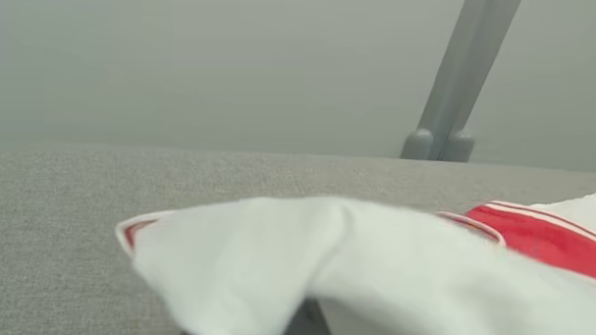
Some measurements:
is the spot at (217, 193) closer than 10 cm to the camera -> No
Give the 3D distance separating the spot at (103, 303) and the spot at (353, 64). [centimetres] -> 53.1 cm
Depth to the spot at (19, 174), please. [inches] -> 12.0 in
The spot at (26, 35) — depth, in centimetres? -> 57.3 cm
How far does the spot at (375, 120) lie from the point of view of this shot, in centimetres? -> 74.2 cm
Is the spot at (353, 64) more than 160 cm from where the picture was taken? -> No
